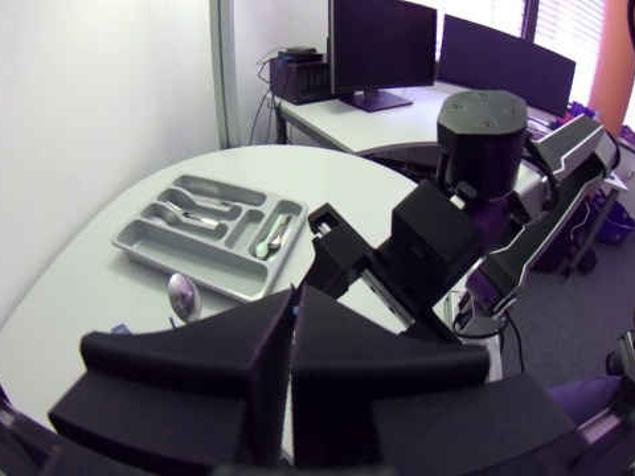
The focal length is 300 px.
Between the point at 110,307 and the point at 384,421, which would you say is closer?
the point at 384,421

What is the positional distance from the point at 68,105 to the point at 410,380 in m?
0.840

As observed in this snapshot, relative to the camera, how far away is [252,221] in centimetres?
64.9

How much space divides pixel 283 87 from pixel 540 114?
5.862 feet

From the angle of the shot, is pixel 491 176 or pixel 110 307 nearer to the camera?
pixel 491 176

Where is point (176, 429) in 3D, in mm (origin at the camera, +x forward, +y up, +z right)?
(33, -28, -20)

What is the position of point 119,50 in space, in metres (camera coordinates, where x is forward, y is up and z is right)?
(0.585, 0.518, -0.558)

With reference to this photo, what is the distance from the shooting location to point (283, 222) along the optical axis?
2.203ft

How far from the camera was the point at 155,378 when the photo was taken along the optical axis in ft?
0.130

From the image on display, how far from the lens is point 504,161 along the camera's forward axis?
0.484 ft

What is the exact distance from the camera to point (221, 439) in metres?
0.034

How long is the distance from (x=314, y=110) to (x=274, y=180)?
0.609 meters

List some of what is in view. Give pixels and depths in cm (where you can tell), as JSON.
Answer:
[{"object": "drawer organizer", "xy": [203, 270]}, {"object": "spoon", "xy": [184, 294], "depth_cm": 29.8}]

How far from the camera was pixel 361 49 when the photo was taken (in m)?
1.058

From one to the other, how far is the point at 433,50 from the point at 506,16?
3.763 ft

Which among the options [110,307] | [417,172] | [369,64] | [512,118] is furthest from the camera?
[417,172]

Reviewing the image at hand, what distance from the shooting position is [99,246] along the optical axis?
0.585 meters

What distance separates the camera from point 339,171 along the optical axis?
0.859m
